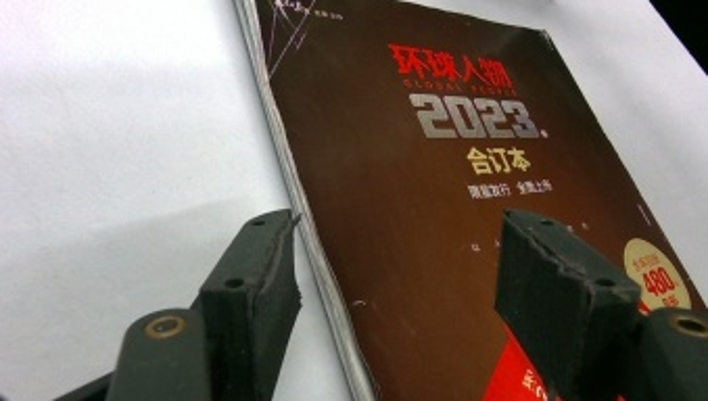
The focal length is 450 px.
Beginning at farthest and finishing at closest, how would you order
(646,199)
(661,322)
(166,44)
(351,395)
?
1. (646,199)
2. (166,44)
3. (351,395)
4. (661,322)

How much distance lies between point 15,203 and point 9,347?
36 millimetres

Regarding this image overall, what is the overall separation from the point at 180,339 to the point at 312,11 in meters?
0.160

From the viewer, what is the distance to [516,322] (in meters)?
0.094

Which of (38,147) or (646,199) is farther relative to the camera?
(646,199)

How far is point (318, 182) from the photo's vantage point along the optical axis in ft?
0.504

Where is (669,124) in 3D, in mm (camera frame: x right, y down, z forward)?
(239, -58, 338)

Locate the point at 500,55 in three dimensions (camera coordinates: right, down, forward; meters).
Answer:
(0.082, -0.082, 0.255)

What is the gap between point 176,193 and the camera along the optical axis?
0.443ft

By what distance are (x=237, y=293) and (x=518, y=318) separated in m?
0.059

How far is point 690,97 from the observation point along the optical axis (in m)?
0.389

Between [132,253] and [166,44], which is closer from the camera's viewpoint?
[132,253]

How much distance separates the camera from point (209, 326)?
69mm

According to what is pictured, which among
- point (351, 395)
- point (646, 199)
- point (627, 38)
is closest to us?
point (351, 395)

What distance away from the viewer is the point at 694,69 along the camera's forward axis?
0.434 m

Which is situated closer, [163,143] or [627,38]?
[163,143]

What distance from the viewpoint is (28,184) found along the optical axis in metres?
0.117

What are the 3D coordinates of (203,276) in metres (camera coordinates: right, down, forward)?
(-0.042, 0.021, 0.127)

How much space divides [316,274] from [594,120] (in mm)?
221

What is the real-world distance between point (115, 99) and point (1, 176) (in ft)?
0.128

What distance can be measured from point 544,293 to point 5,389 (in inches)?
4.43

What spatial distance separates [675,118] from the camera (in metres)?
0.350

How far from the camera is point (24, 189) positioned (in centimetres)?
11.6
